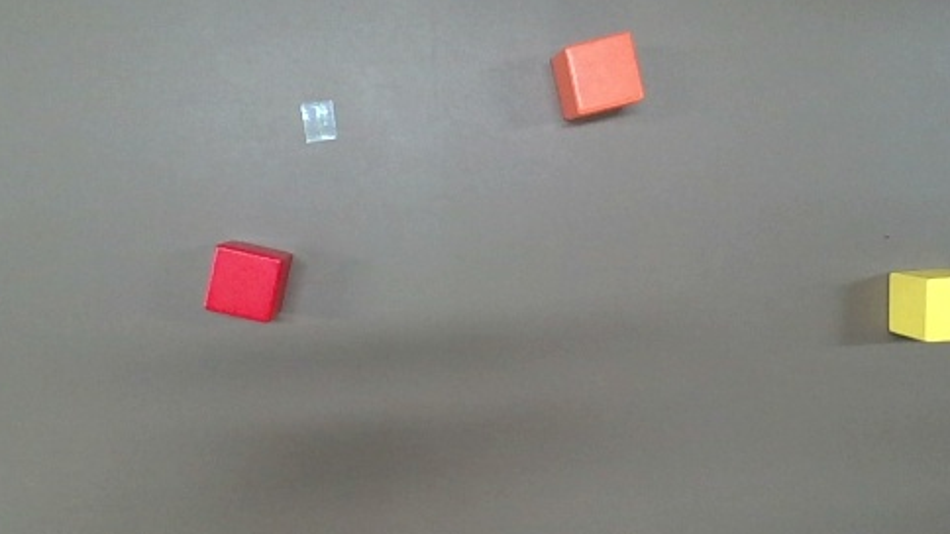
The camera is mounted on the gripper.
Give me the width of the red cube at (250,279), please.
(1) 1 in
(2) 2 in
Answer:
2
